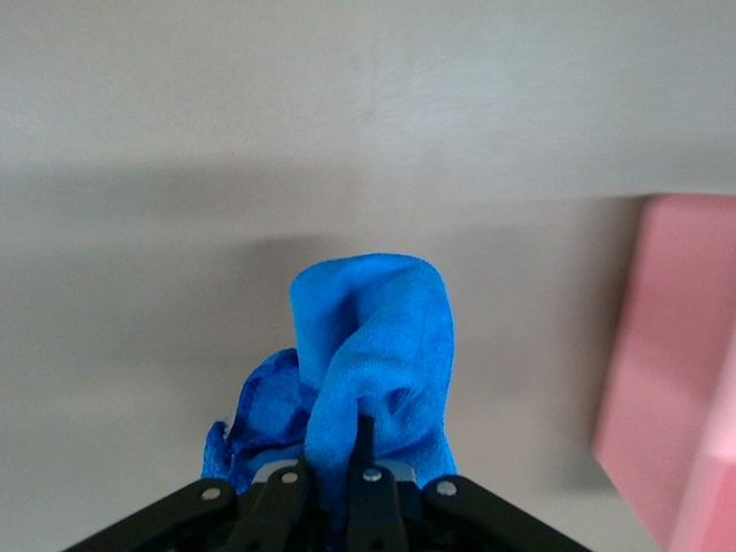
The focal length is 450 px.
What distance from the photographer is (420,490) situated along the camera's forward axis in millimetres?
115

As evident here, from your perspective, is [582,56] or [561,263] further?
[561,263]

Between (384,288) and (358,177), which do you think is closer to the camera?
(384,288)

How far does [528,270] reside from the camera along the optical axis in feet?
1.018

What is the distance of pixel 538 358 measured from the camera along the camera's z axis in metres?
0.332

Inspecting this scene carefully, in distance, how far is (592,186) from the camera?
297mm

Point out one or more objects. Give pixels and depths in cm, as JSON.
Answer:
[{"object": "cloth", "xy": [368, 345], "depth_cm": 13.9}]

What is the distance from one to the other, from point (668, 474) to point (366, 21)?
13.11 inches

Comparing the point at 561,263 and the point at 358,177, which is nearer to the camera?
the point at 358,177

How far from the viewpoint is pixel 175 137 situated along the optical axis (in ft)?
0.864

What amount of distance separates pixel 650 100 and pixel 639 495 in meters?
0.263

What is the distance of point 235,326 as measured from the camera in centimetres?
30.2

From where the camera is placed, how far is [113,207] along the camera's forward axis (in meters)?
0.272

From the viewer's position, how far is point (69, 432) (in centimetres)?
31.4

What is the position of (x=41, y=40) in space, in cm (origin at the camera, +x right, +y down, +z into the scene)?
(-18.1, -13.0, 24.3)

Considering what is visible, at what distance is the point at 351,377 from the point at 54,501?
33.4cm

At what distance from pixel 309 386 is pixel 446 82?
7.86 inches

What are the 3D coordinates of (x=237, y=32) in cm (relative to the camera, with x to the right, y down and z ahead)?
(-7.5, -13.9, 25.0)
